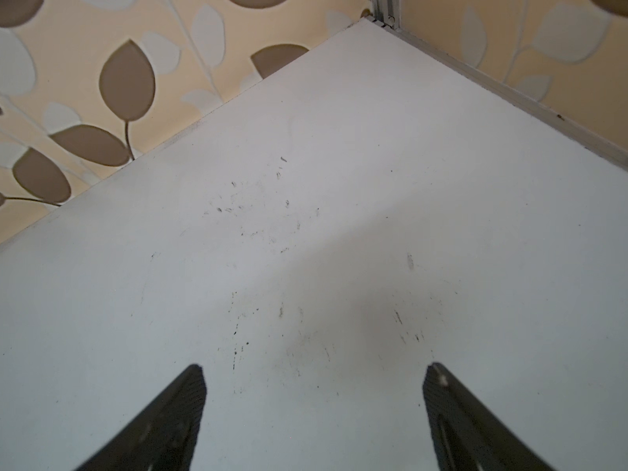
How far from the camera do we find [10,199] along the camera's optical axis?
44.1 centimetres

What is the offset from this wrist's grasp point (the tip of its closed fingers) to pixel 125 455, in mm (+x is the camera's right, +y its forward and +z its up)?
(-43, -35, 1)

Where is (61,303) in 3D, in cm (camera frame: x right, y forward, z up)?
(-33.1, 34.3, -8.3)

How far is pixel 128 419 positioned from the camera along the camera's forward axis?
23.7cm

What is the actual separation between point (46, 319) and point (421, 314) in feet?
1.469

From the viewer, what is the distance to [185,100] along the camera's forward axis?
44.8cm

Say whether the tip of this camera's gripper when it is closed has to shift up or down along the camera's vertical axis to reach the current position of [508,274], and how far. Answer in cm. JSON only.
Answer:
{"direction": "up", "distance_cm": 2.1}

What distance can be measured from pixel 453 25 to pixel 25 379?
0.681 meters

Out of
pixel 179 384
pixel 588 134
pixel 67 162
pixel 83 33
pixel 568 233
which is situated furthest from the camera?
pixel 67 162

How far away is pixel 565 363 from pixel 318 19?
0.526 metres

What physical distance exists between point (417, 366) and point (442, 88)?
11.37 inches

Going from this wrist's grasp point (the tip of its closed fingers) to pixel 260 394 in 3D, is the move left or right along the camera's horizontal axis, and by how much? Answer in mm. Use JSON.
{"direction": "left", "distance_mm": 42}

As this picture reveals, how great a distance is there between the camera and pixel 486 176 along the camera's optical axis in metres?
0.244

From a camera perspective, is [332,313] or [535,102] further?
[535,102]

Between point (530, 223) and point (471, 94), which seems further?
point (471, 94)

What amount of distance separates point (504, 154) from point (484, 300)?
0.450ft

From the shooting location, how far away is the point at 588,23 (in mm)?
236

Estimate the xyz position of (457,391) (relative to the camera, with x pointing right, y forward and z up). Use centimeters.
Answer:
(4.4, 8.2, -4.4)

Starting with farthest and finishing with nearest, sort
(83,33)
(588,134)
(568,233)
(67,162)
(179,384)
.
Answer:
(67,162), (83,33), (588,134), (568,233), (179,384)

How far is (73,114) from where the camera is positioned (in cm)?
40.0

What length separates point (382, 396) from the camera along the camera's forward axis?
0.189 metres

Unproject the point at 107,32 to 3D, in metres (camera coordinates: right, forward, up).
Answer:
(-0.287, 0.357, 0.263)

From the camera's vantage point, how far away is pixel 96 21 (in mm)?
346

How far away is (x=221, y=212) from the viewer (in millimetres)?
331

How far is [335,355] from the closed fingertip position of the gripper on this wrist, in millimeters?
122

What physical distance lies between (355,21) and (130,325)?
551 millimetres
